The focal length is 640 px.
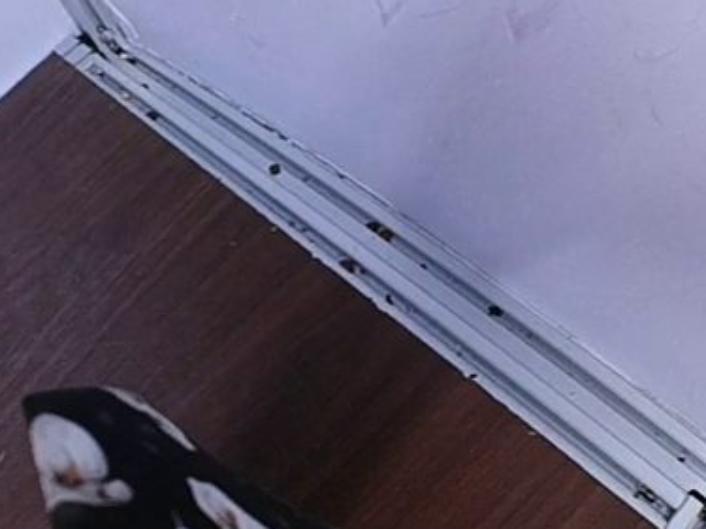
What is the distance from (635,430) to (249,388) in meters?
0.206

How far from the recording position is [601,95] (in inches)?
7.99

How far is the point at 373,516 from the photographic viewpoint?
0.289m

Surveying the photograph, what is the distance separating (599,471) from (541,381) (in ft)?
0.198

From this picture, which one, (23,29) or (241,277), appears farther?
(23,29)

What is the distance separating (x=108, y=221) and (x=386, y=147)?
198mm

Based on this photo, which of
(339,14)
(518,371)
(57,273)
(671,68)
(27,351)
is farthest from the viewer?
(57,273)

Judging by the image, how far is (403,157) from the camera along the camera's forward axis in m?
0.355

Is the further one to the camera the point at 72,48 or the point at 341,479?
the point at 72,48

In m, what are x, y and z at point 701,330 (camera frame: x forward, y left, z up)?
(0.250, -0.152, -0.028)

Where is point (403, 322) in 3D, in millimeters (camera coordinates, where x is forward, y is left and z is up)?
(342, -27, -31)

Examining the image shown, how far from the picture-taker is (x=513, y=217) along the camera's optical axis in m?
0.312

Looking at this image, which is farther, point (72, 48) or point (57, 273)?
point (72, 48)

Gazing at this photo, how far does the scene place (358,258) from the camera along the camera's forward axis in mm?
381

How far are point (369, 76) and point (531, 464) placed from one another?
0.206 meters

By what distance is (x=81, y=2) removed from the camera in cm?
54.3

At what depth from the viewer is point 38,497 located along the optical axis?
326 millimetres

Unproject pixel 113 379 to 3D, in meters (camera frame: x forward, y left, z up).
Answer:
(0.354, 0.140, -0.067)

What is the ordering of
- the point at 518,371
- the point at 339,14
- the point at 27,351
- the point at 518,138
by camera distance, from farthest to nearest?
1. the point at 27,351
2. the point at 518,371
3. the point at 339,14
4. the point at 518,138

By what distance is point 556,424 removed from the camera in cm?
30.9

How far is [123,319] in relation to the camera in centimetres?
37.4

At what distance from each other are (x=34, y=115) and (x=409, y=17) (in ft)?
1.274

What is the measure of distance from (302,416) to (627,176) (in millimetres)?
197
